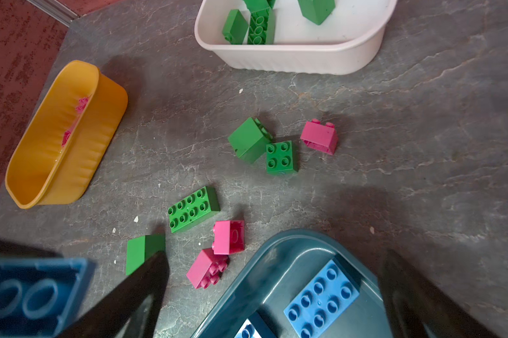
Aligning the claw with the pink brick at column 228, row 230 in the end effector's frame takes 0.04 meters to the left and 0.10 meters down.
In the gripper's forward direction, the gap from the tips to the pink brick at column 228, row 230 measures 0.11 meters.
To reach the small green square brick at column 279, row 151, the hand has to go right.
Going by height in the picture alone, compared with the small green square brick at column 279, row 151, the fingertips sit lower.
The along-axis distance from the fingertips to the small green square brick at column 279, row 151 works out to 0.15 meters.
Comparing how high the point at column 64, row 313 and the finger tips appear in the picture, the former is lower.
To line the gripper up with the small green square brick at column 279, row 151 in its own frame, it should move 0.01 meters to the right and 0.03 meters down.
